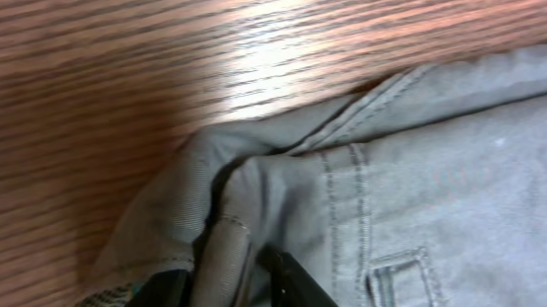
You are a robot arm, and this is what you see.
Checking alignment with the stitched pocket: does the arm go left or right?
Answer:
right
how far left or right do the fingers have to go to be in line with the grey garment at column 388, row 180
In cm, please. Don't use digits.
Answer:
five centimetres to the right
From where this photo was taken, how far away is the grey garment? In cm, please. Don't use digits.
Answer:
eleven centimetres
how far is the stitched pocket off the gripper line vertically in the hand cam
In cm, please. Don't use digits.
Answer:
three centimetres down
How far is the stitched pocket beyond where the jaws currently end, along the gripper axis? In cm, please. Don't use digits.
Answer:
one centimetre
